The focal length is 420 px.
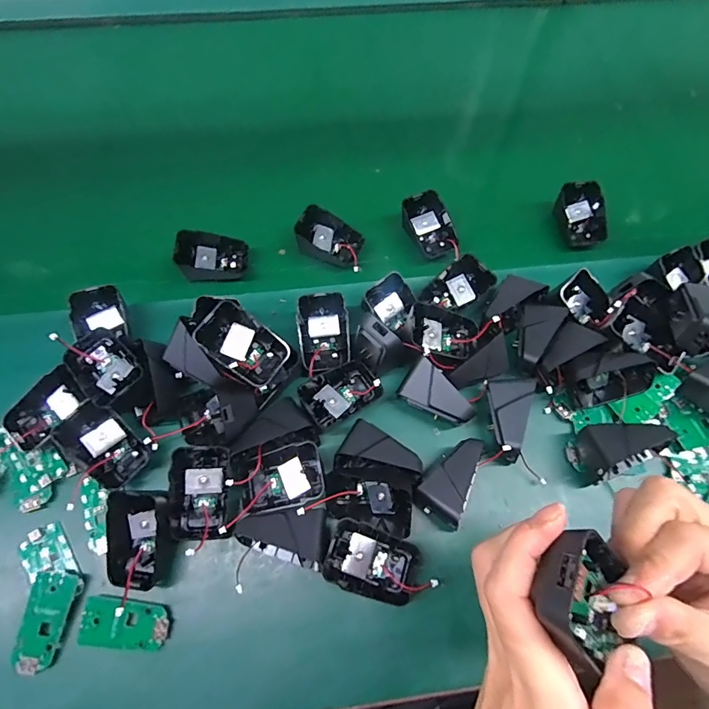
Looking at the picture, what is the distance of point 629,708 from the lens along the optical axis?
14.9 centimetres

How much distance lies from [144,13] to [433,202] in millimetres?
597

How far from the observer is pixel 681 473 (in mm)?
361

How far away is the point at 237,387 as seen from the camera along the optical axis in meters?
0.341

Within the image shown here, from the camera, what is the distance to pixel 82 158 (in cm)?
53.0

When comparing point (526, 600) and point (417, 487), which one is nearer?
point (526, 600)

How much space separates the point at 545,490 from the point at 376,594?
6.57 inches

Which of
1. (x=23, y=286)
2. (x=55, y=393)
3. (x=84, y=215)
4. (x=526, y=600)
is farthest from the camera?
(x=84, y=215)

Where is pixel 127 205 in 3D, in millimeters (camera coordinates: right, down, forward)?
(-309, -203, 572)

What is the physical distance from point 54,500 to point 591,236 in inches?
22.83

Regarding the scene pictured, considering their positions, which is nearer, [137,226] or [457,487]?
[457,487]

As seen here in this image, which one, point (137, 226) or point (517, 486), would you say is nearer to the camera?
point (517, 486)

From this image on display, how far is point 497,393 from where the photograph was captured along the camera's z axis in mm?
355

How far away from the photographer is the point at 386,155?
0.757m

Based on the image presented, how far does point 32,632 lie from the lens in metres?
0.301

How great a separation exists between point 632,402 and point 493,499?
5.98 inches

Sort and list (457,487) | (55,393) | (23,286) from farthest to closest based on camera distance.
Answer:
(23,286)
(55,393)
(457,487)

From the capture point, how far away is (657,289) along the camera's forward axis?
385 mm

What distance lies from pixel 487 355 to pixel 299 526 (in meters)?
0.204

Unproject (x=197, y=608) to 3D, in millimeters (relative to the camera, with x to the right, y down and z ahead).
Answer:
(-119, 193, 320)

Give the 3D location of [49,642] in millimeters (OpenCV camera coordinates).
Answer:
(-218, 207, 301)

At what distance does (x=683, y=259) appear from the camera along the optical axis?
0.419m

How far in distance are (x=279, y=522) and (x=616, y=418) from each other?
30.2 cm
